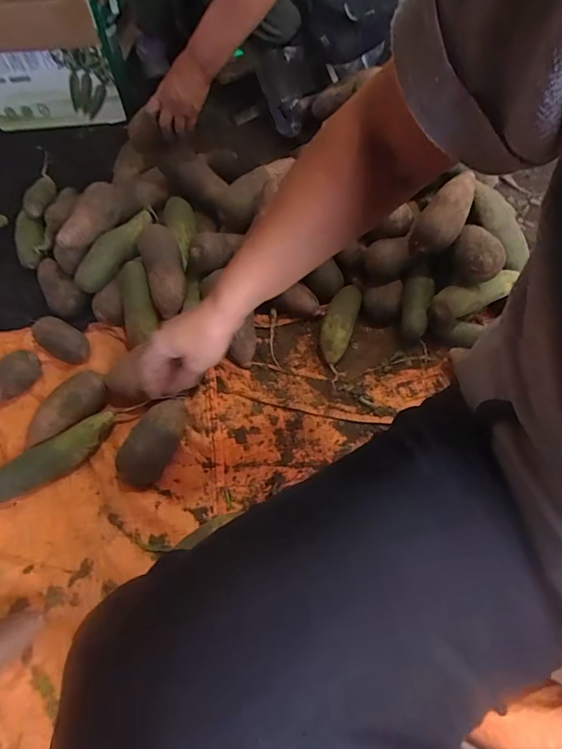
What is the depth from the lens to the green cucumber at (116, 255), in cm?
81.9
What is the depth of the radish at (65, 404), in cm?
71.6
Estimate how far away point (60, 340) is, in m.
0.773
